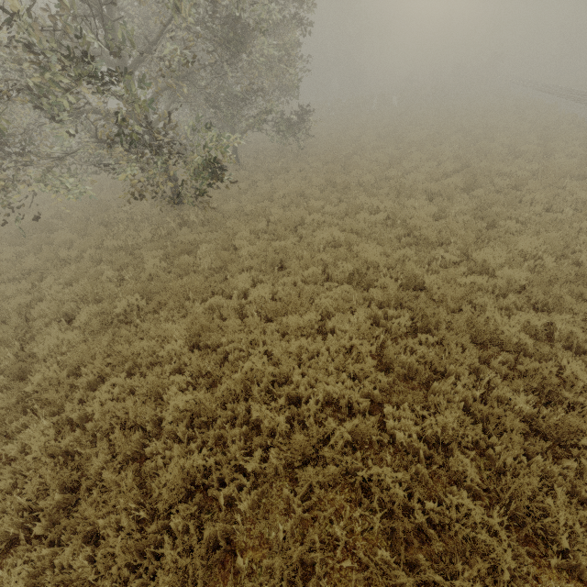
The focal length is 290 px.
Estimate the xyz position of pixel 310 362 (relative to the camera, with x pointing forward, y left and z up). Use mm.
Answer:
(5762, -333, -1359)

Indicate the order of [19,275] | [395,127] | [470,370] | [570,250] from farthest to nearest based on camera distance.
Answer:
[395,127] > [19,275] > [570,250] > [470,370]

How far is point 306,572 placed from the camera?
3408 millimetres

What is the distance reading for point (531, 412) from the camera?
4.33 m

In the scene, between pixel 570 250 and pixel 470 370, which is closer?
pixel 470 370

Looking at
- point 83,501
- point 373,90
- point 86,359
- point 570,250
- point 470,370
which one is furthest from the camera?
point 373,90

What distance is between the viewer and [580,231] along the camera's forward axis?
8.07 metres

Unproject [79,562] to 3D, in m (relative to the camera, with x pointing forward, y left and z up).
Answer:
(3.47, 2.53, -3.18)

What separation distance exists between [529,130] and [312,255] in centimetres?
1924

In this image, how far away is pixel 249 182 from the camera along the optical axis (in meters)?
14.0

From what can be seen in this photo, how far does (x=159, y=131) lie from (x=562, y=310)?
1067cm

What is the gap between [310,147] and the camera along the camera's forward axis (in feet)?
68.3

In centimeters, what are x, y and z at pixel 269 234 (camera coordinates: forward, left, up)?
(1026, 85, 207)

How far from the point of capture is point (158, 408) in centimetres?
499

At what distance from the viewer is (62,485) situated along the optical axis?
13.9 feet

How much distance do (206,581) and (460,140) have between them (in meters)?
22.2

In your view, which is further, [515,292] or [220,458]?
[515,292]

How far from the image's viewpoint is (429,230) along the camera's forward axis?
8.41 m

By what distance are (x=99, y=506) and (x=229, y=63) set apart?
13.6 meters

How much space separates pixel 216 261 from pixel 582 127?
77.3ft

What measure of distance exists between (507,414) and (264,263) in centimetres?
629

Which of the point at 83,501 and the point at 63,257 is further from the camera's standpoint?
the point at 63,257
